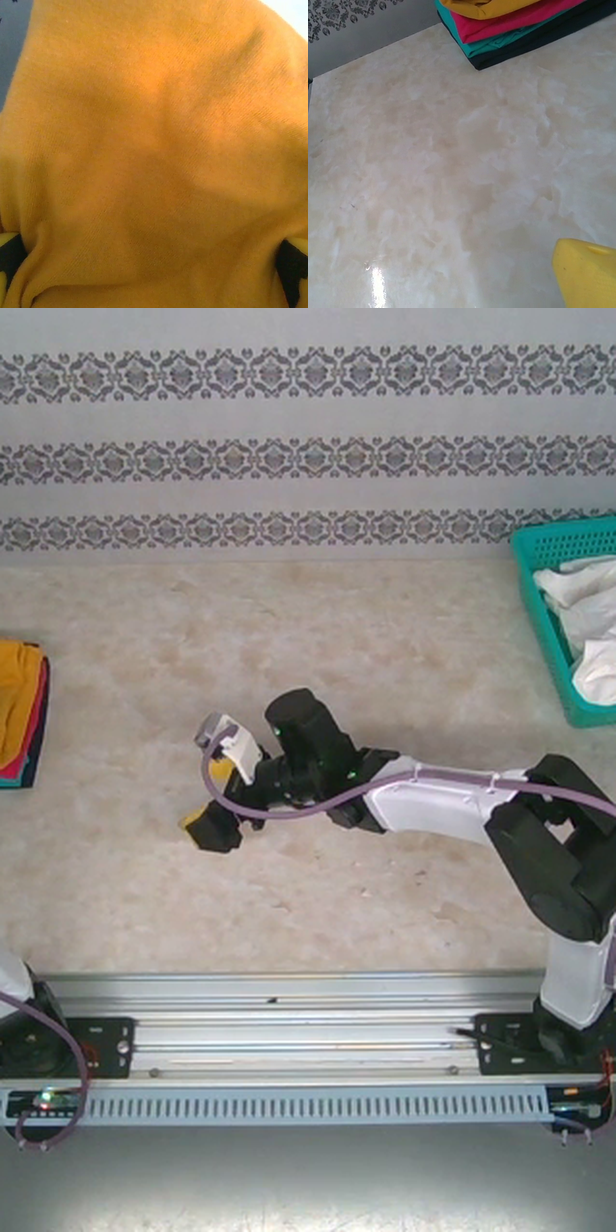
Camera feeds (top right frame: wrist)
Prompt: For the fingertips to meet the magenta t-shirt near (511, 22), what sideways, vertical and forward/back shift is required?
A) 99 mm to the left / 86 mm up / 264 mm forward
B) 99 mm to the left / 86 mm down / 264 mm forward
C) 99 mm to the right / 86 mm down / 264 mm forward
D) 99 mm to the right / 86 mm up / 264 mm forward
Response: D) 99 mm to the right / 86 mm up / 264 mm forward

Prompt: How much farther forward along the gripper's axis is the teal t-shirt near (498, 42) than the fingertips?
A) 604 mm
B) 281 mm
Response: B) 281 mm

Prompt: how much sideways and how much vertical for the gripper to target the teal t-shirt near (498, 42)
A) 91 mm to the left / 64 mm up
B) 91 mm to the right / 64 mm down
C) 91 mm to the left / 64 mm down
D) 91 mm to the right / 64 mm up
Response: D) 91 mm to the right / 64 mm up

